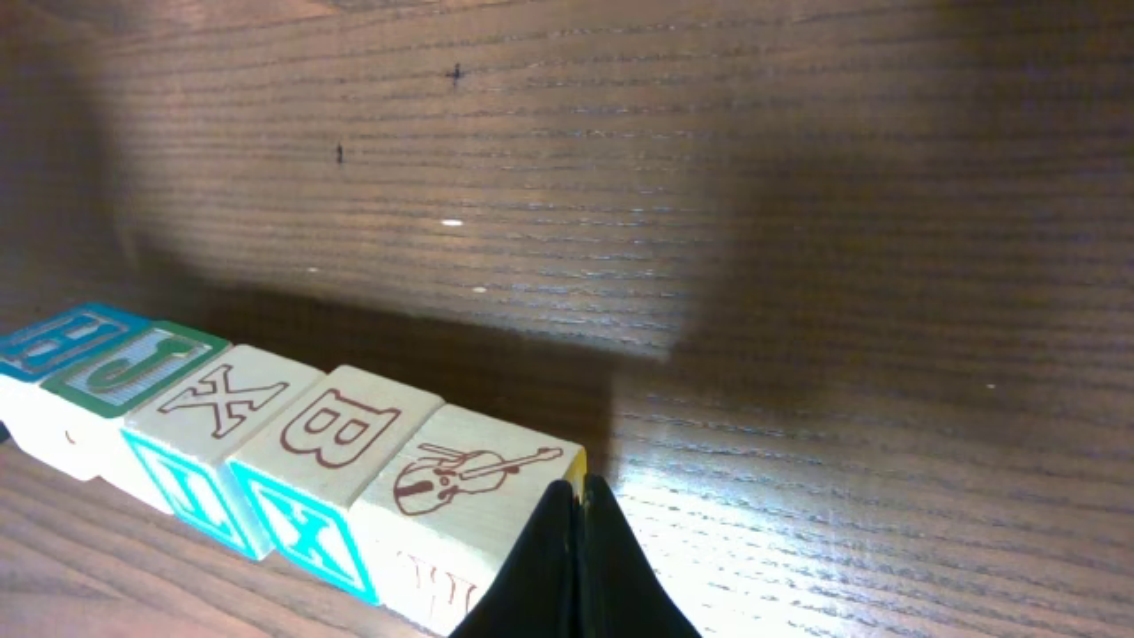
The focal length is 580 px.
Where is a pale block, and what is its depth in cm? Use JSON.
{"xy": [305, 466], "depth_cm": 10.5}
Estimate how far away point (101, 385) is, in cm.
12.7
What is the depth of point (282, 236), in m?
0.15
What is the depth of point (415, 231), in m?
0.14
